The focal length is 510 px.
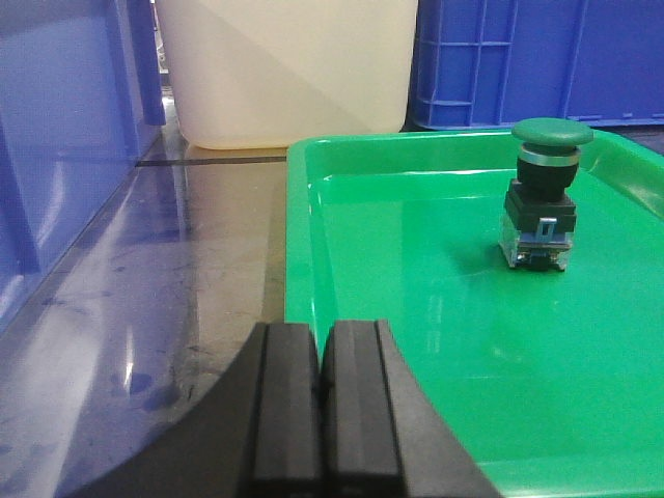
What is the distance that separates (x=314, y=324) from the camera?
8.04 inches

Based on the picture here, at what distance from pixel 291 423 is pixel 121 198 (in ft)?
1.128

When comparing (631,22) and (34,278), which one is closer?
(34,278)

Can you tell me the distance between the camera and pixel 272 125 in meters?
0.472

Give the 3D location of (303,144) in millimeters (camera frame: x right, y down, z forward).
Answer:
(-12, -64, 401)

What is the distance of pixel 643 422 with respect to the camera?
18.9 cm

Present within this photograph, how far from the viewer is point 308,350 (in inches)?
3.86

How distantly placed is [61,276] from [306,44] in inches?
10.72

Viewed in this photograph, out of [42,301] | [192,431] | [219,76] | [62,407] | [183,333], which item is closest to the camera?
[192,431]

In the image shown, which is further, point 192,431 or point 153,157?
point 153,157

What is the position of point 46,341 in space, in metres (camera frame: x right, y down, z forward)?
(-0.126, 0.053, 0.239)

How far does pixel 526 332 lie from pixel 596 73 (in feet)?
1.217

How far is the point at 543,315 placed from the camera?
247mm

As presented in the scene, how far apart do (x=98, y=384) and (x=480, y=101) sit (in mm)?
425

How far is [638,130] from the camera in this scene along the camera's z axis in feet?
1.700

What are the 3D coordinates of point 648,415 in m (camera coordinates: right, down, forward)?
(0.123, 0.070, 0.192)

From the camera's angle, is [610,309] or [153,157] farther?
[153,157]

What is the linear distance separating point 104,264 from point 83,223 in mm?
52

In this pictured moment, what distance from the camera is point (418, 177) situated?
0.410m

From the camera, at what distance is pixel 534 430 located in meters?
0.187

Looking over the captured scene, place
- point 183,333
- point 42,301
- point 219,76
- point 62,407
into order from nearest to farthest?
point 62,407 → point 183,333 → point 42,301 → point 219,76

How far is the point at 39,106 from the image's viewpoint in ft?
0.919

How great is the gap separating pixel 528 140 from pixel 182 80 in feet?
1.033
